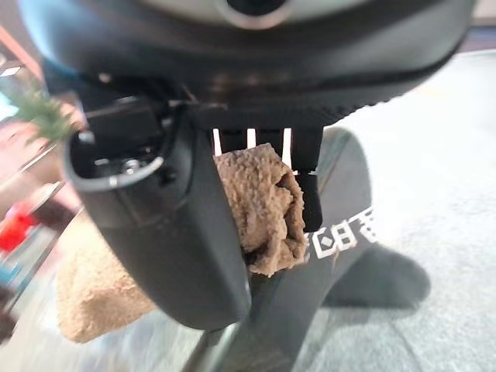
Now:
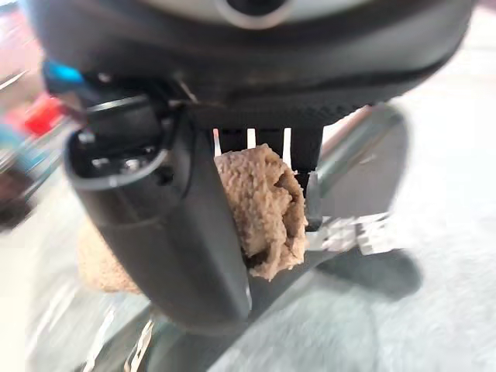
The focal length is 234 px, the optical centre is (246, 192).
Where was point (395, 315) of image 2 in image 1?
[422, 325]
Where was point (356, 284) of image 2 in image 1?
[373, 308]
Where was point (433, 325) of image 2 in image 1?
[460, 322]
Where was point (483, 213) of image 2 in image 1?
[450, 202]
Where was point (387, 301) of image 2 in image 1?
[408, 313]
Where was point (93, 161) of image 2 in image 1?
on the gripper
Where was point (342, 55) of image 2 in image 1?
on the gripper
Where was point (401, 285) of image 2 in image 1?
[414, 292]
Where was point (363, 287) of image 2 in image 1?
[380, 307]
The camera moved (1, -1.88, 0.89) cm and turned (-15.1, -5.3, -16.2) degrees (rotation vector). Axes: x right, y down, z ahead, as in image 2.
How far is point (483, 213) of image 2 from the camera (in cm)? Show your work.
Same point in image 1: (450, 202)
Lens distortion: small
With the camera's turn undone = (450, 202) rotated by (15.1, 5.3, 16.2) degrees = (486, 204)
Parallax in y = 204 - 213 = -9 px, too small to triangulate
Depth by eye ≈ 44.9 cm
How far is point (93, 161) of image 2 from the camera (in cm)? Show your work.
Same point in image 1: it moves with the camera, so can't triangulate
Depth by eye ≈ 5.5 cm
